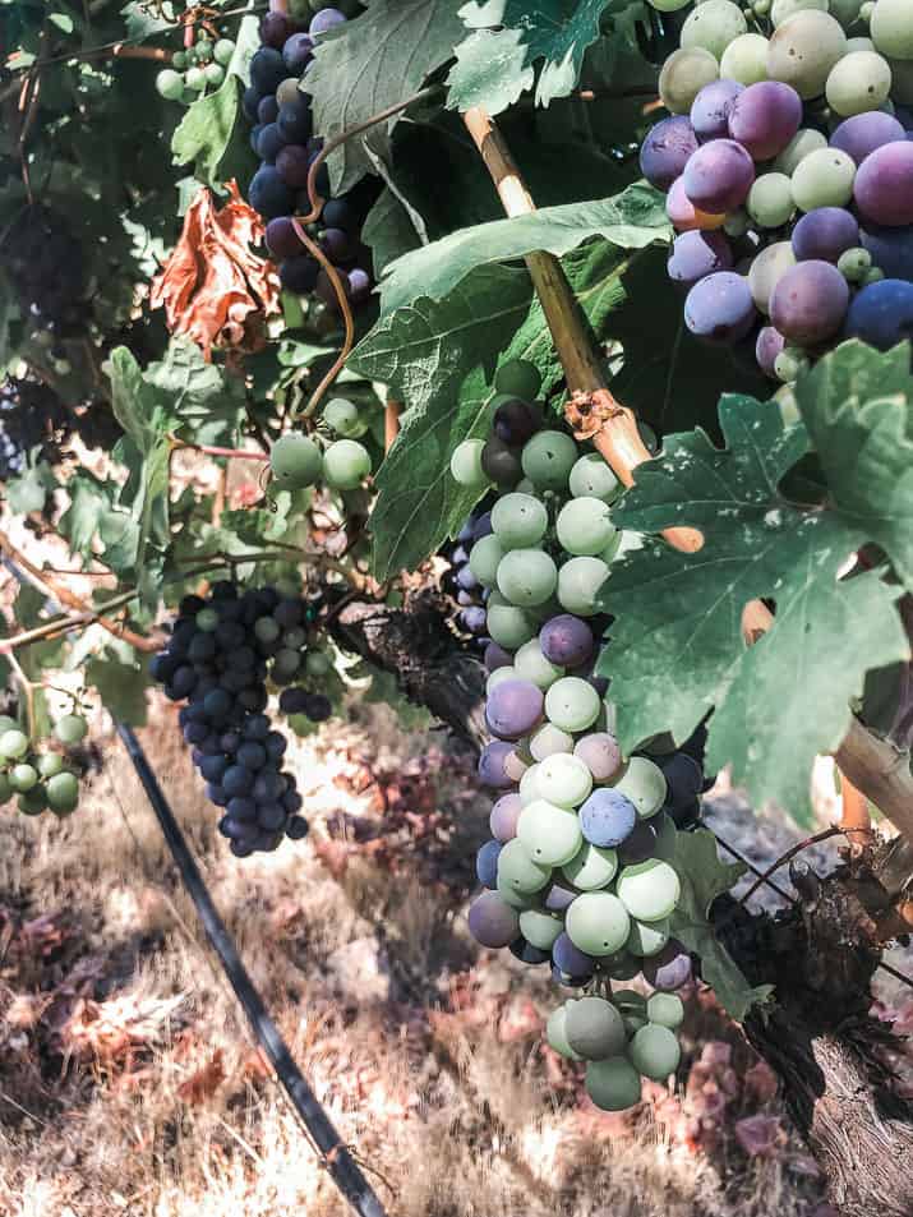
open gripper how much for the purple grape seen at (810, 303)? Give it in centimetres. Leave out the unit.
1.4
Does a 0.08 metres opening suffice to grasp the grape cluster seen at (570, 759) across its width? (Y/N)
Y
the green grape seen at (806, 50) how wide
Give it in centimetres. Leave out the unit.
1.5
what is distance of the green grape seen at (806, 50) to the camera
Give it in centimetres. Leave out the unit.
31.8
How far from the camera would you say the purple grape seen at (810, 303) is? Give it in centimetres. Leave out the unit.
30.6
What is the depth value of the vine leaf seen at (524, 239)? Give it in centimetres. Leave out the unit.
33.6
